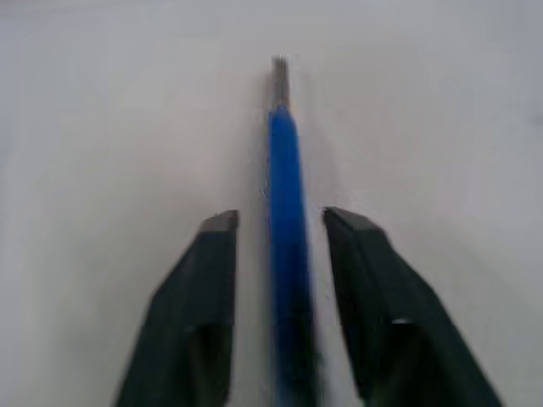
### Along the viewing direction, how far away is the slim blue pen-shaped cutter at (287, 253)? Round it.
Estimated at 4 in.

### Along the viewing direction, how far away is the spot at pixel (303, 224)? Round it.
Estimated at 4 in.

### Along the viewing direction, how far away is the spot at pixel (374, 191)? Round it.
Estimated at 5 in.

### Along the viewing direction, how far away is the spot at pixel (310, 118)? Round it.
Estimated at 6 in.

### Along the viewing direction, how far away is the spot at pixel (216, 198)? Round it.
Estimated at 5 in.

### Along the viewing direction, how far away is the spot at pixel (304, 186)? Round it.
Estimated at 5 in.

